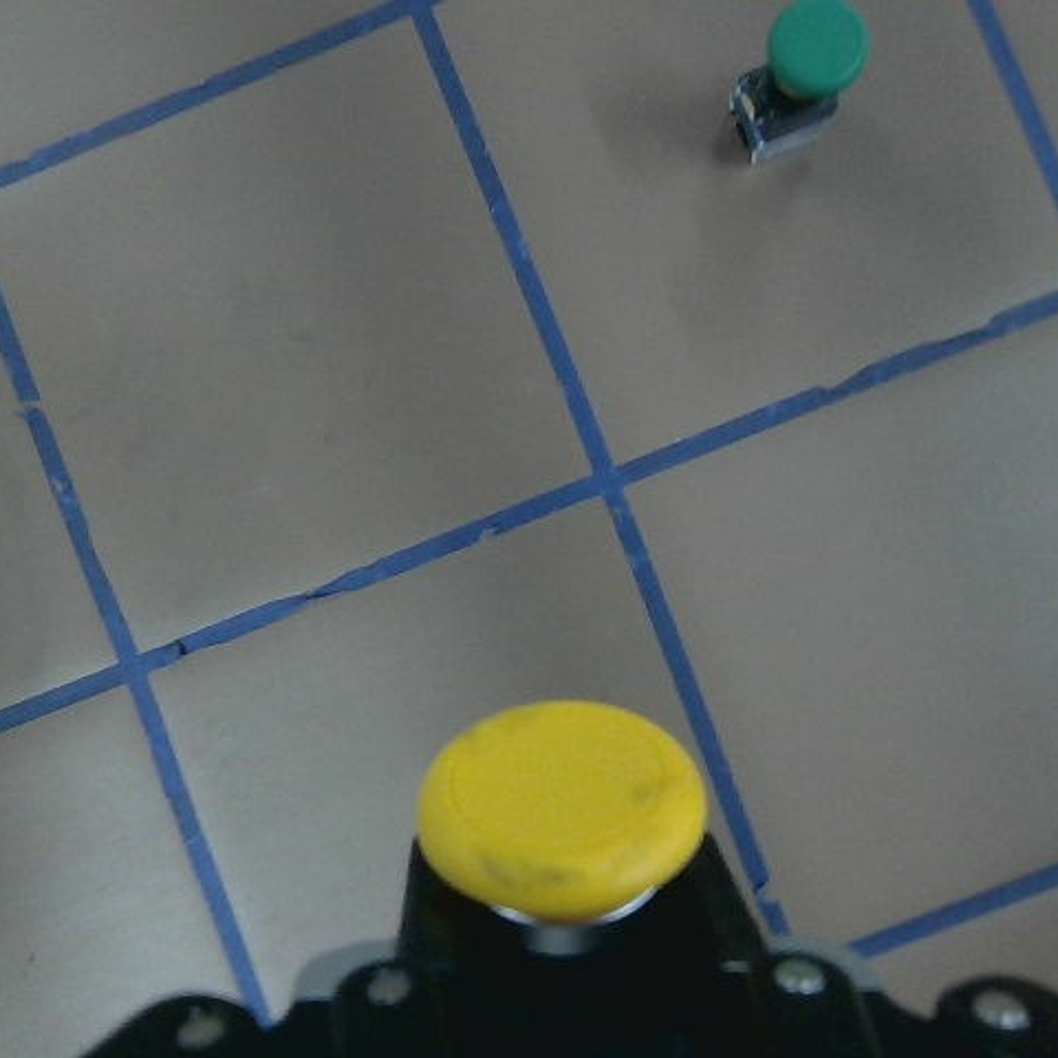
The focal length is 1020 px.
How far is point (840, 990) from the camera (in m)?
0.111
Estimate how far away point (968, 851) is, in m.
0.463
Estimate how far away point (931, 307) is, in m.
0.466
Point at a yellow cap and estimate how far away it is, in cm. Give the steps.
Pixel: (563, 810)
Edges: (419, 811), (704, 811)
Size in the image = 704 - 419 = 285 px
Actual size ≈ 3.9 cm
Depth = focal length × actual size / size in the image = 1020 × 3.9 / 285 = 14.0 cm
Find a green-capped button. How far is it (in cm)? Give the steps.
Pixel: (818, 45)
Edges: (768, 49), (867, 49)
Size in the image = 867 - 768 = 99 px
Actual size ≈ 3.8 cm
Depth = focal length × actual size / size in the image = 1020 × 3.8 / 99 = 39.2 cm
